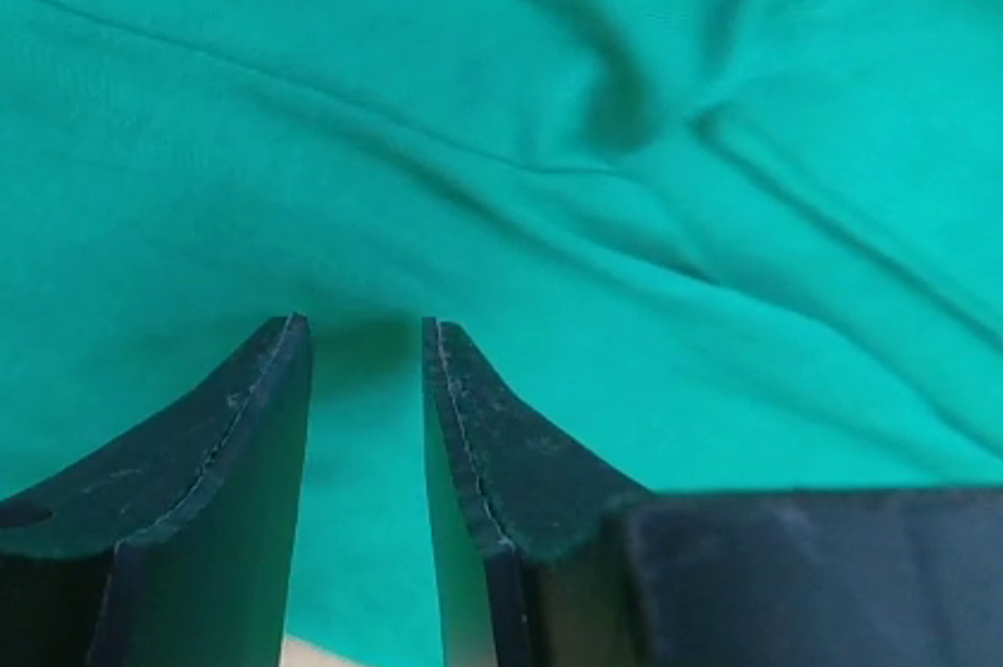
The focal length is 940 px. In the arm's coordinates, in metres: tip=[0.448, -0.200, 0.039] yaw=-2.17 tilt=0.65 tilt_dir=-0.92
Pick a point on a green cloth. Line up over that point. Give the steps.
Green cloth: pixel (665, 17)
Spot straight below the gripper: (343, 299)
Error right in the image ≈ 0.057 m
Error up in the image ≈ 0.048 m
Image right, in the arm's axes = (cos(yaw), sin(yaw)) = (cos(-2.17), sin(-2.17)) = (-0.564, -0.826)
Image up, in the arm's axes = (-sin(yaw), cos(yaw)) = (0.826, -0.564)
Move = error right × image right + error up × image up = 0.057 × (-0.564, -0.826) + 0.048 × (0.826, -0.564) = (0.007, -0.074) m
Target = tip + move = (0.448, -0.200) + (0.007, -0.074) = (0.455, -0.274) m
Length of the move = √(0.007² + (-0.074)²) = 0.074 m
Lined up before moving (within 0.02 m)? 0.074 ≥ 0.02, so no
